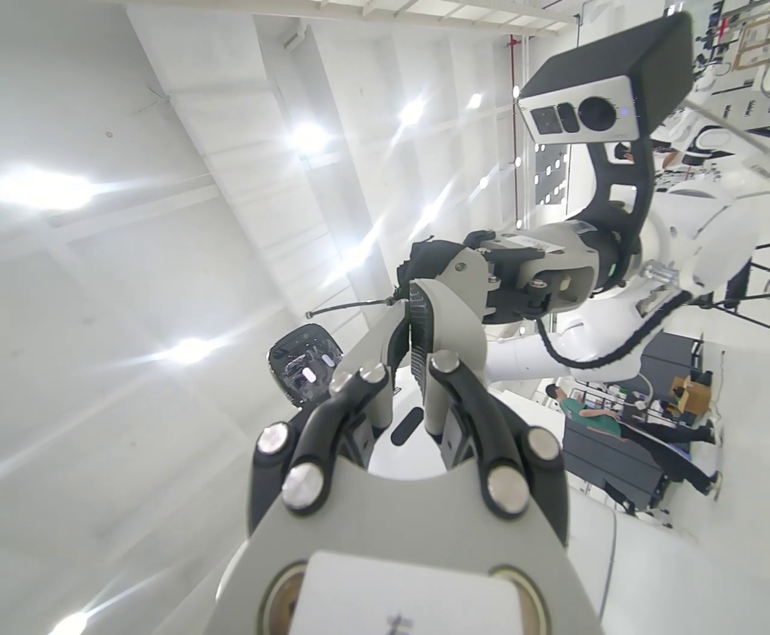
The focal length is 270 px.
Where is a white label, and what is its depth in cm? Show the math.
Position in the image: (349, 596)
Endpoints: (301, 593), (517, 593)
Apparent size = 517 − 301 = 216 px
Real size ≈ 3.9 cm
Distance from the camera = focal length × real size / apparent size = 270 × 3.9 / 216 = 4.9 cm
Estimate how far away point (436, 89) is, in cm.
400.3
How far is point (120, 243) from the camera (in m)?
2.007
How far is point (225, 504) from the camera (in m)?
2.919
